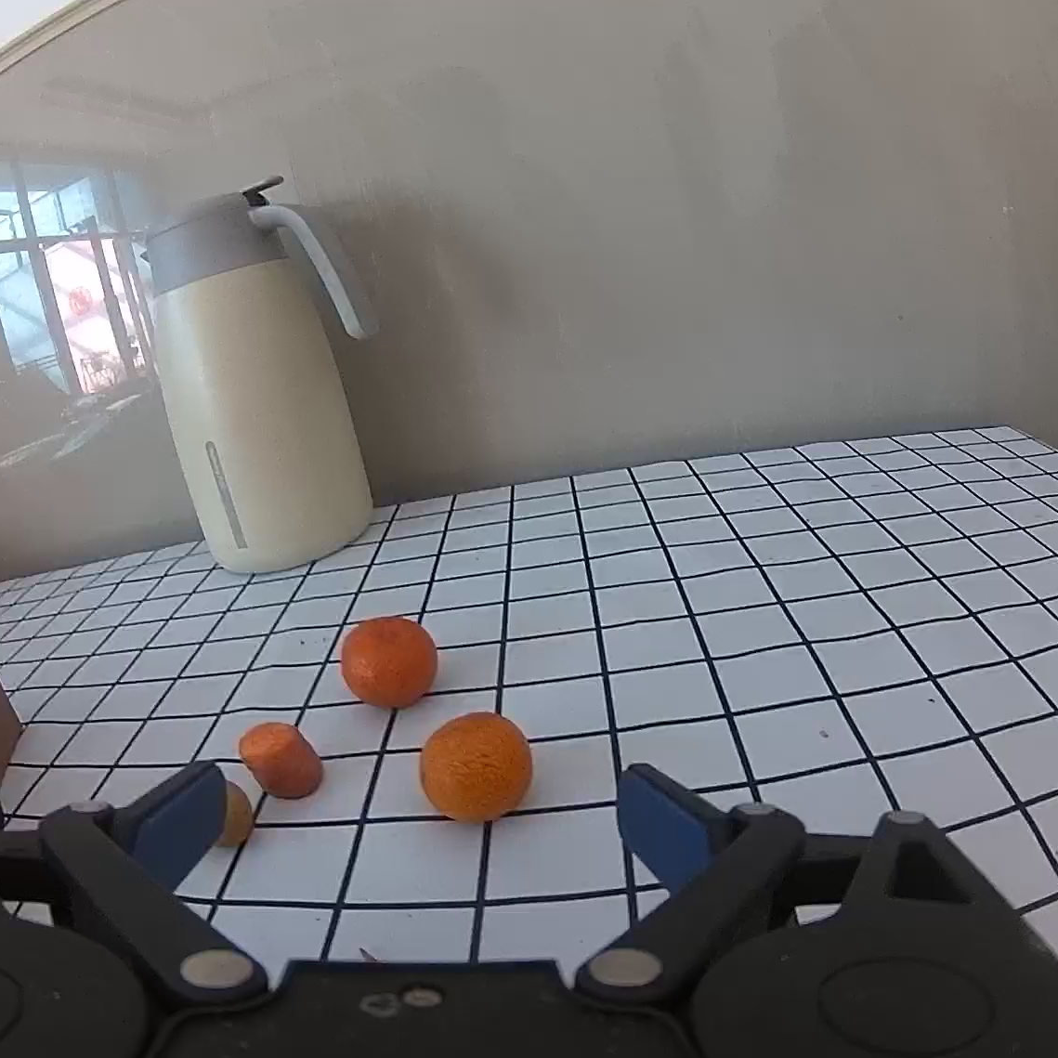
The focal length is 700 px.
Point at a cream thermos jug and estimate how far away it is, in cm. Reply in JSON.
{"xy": [252, 385], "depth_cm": 43.9}
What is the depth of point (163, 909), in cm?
6.6
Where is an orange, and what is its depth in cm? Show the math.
Pixel: (474, 758)
Opposite edges: (420, 773), (531, 762)
Size in pixels = √((531 - 420)² + (773 - 762)²) = 112 px
Physical size ≈ 3.7 cm
Depth = focal length × physical size / size in pixels = 700 × 3.7 / 112 = 23.1 cm
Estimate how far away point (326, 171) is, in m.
0.478
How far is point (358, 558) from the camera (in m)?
0.483
